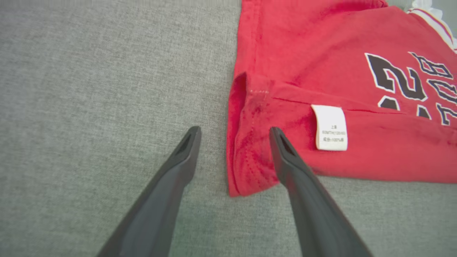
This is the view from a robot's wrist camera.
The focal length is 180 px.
What length does the label at (332, 130) have?
33 mm

What's the camera depth reading for the grey cushion at (116, 66)?
109 mm

Need to know the nearer one: the garment at (354, 55) or the label at (332, 130).
the label

